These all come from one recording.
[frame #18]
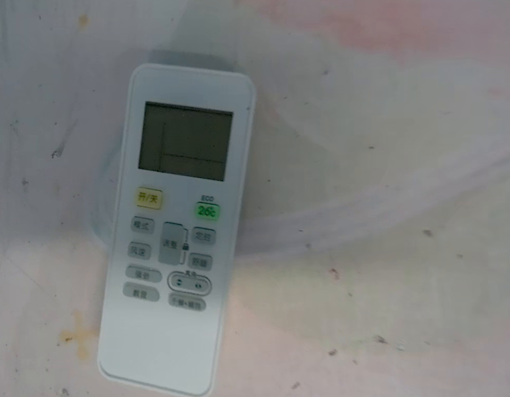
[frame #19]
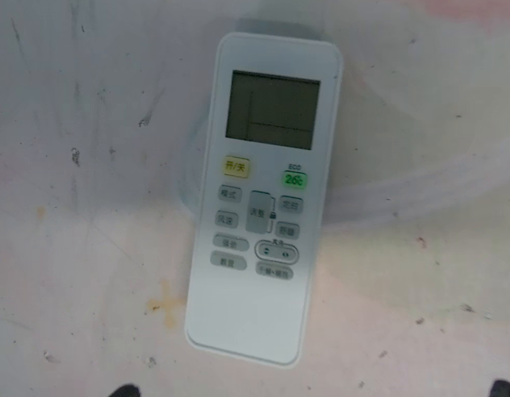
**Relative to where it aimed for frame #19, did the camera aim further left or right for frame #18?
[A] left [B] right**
[B]

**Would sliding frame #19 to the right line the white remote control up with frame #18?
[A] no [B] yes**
[A]

